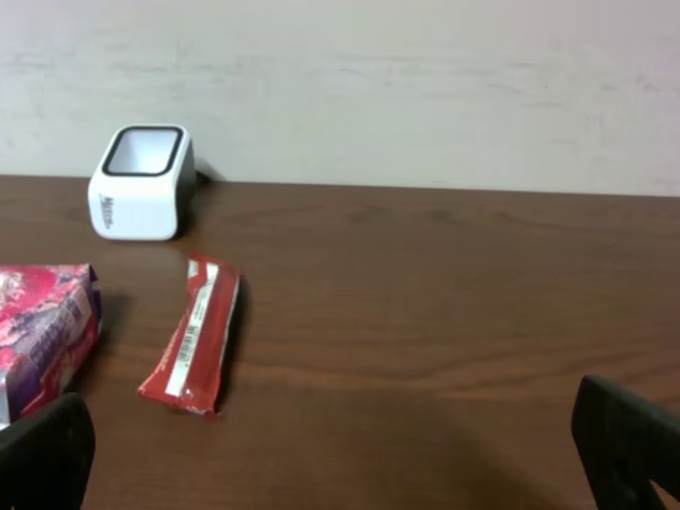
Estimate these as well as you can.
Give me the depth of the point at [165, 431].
28.7 centimetres.
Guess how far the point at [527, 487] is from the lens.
26.5 centimetres.
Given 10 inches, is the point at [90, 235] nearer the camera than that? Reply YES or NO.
NO.
